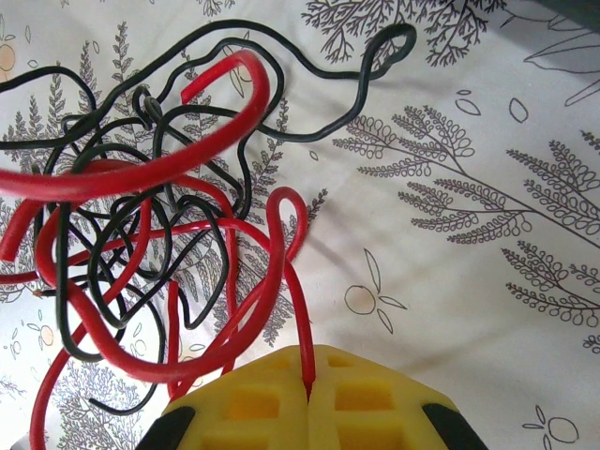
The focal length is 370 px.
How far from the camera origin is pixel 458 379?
0.290 ft

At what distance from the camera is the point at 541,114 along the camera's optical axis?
7.8 centimetres

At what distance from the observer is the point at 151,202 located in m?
0.11

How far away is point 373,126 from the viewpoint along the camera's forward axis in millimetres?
93

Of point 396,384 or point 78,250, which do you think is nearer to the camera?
point 396,384

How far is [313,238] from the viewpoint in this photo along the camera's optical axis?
4.02 inches

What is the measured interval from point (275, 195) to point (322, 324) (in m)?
0.04

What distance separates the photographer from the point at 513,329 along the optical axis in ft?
0.27

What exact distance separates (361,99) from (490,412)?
0.08 meters

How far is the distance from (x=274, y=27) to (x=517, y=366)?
0.11 m

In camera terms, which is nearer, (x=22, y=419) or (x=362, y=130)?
(x=362, y=130)

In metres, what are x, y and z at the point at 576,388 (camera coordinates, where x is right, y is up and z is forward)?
(0.059, -0.036, 0.078)

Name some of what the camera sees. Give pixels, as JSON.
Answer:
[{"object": "red cable", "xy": [298, 319]}]

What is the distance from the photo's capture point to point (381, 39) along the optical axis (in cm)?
8.9

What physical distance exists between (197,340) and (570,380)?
0.339ft

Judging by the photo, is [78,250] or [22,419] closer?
[78,250]

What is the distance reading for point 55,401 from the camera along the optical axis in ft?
0.52

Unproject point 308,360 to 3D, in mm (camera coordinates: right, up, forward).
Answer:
(1, -28, 76)
